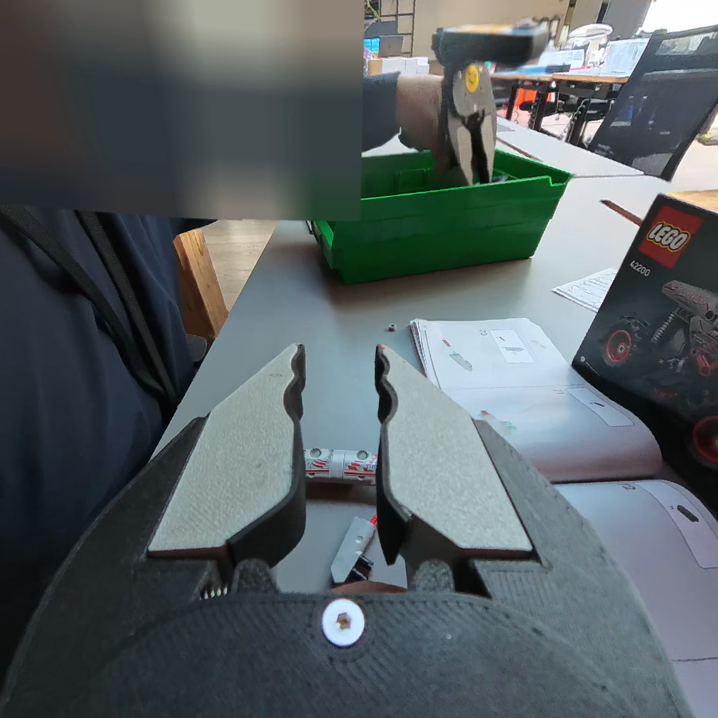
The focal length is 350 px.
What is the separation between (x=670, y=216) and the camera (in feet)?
0.760

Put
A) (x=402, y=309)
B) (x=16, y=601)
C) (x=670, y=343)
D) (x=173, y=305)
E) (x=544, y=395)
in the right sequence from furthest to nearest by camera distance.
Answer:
(x=402, y=309) → (x=173, y=305) → (x=544, y=395) → (x=670, y=343) → (x=16, y=601)

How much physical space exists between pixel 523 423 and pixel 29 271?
1.074 feet

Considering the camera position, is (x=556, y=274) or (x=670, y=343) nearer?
(x=670, y=343)

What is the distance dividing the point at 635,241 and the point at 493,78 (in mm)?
5966

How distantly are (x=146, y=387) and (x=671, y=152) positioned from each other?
167.1 cm

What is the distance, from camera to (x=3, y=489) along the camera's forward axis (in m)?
0.171

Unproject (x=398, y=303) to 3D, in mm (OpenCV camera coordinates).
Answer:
(44, -63, 418)

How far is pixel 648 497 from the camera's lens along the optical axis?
0.206 meters

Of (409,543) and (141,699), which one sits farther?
(409,543)

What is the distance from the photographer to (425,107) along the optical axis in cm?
47.7

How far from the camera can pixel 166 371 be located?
310 mm

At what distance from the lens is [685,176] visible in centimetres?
360.7

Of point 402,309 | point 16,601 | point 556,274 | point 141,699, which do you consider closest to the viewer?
point 141,699

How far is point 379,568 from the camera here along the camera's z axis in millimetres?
190

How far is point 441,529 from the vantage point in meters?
0.065

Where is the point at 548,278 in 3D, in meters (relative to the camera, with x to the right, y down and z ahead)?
(0.233, -0.096, 0.454)

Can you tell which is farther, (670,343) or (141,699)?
(670,343)

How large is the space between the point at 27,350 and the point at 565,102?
5.210 meters

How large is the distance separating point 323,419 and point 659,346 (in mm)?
236

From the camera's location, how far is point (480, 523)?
67 mm

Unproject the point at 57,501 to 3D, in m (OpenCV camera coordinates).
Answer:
(-0.182, 0.087, 0.197)

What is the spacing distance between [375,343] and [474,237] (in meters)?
0.207
